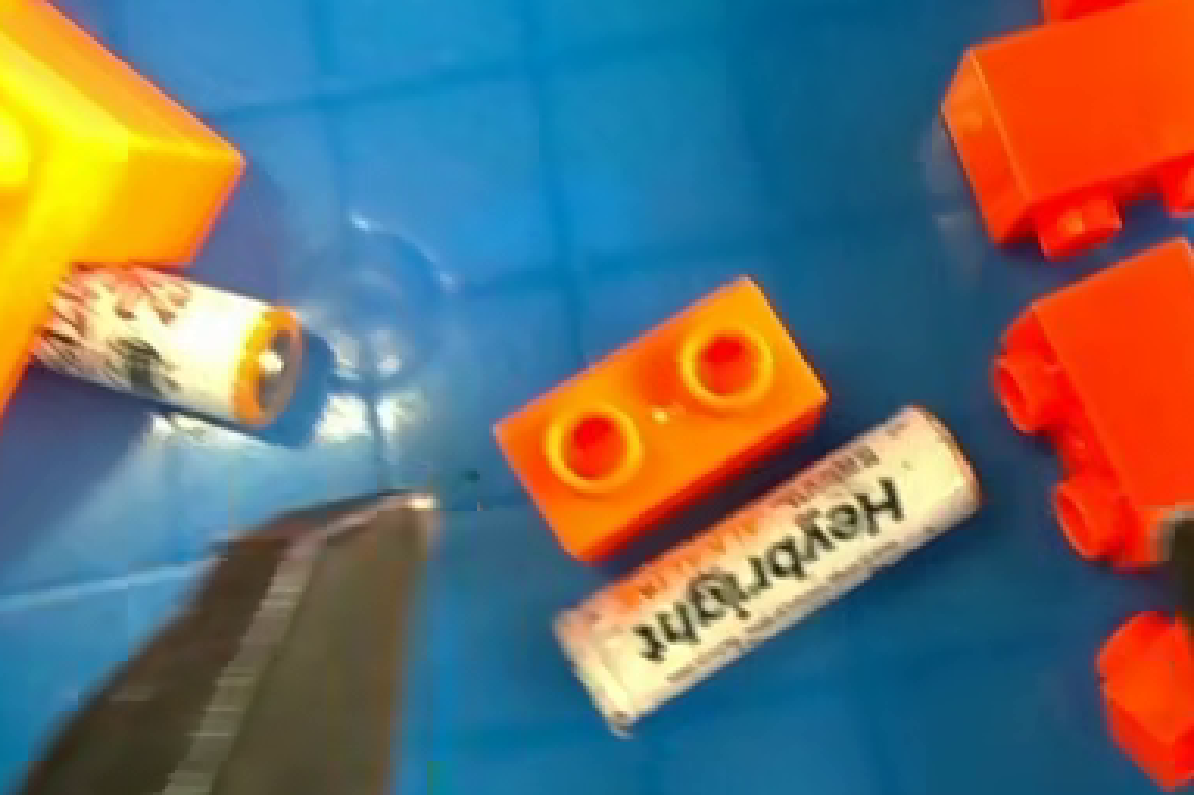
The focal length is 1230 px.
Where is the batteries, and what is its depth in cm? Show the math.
Pixel: (765, 565)
Edges: (579, 679), (958, 451)
Size in the image = √((958 - 579)² + (679 - 451)²) = 442 px
Actual size ≈ 4.7 cm
Distance = focal length · actual size / size in the image = 1230 · 4.7 / 442 = 13.1 cm
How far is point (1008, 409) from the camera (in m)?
0.141
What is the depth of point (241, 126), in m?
0.146
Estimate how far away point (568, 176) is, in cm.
14.7
